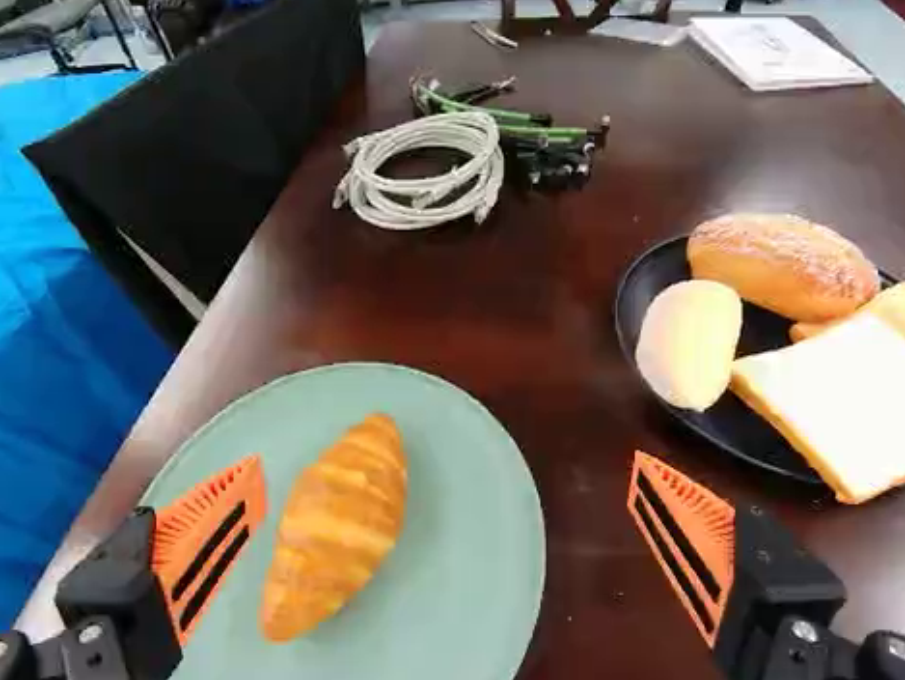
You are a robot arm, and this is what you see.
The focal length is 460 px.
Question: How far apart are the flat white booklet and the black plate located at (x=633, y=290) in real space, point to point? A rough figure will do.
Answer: 635mm or so.

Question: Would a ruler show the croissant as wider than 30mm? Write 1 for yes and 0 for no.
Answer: 1

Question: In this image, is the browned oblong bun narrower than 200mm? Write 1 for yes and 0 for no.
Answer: 1

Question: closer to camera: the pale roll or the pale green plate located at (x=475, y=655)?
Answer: The pale green plate is nearer.

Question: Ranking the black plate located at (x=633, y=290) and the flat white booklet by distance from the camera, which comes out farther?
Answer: It would be the flat white booklet.

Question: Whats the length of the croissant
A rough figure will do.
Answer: I'd put the croissant at 131mm.

